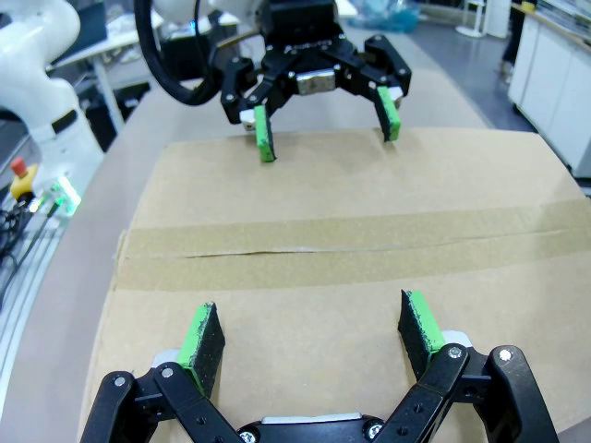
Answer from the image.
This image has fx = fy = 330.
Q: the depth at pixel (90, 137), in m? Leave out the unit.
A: 0.536
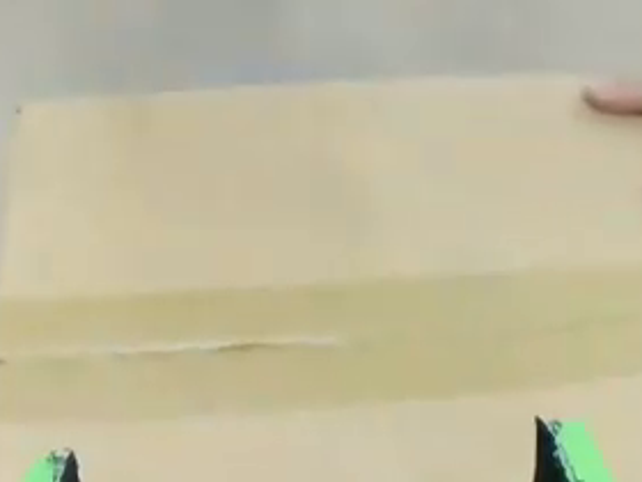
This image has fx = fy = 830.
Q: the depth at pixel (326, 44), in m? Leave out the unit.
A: 0.515
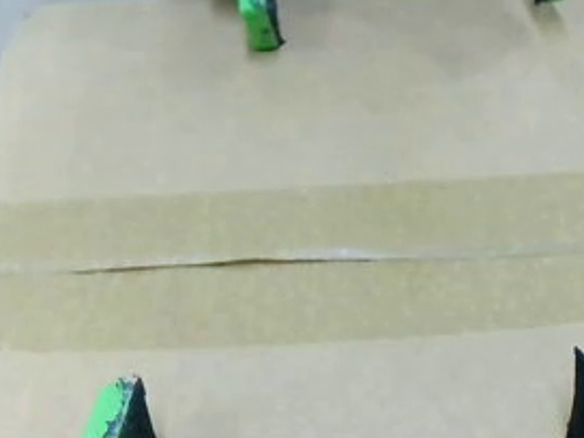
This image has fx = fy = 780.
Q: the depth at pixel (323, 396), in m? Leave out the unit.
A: 0.161
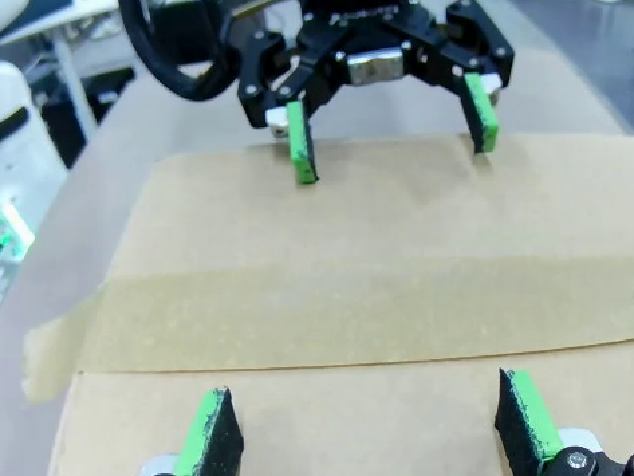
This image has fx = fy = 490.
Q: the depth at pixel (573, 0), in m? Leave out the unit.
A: 3.298
